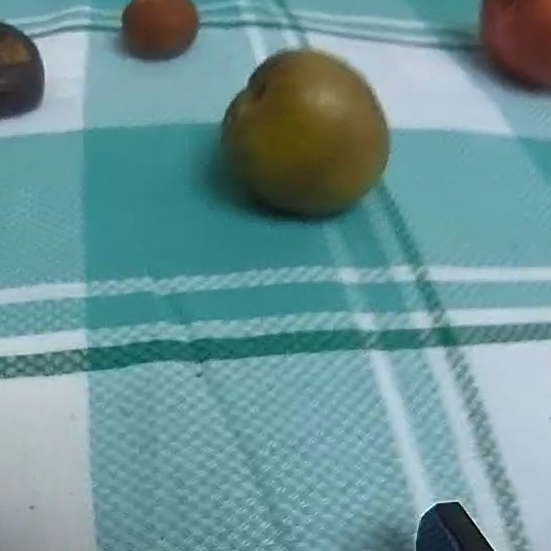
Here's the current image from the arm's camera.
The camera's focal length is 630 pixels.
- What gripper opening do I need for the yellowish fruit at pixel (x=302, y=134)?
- 4.6 centimetres wide.
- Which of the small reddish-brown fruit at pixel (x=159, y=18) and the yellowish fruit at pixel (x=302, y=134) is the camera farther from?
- I think the small reddish-brown fruit.
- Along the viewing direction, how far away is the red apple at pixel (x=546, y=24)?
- It's about 22.0 centimetres away.
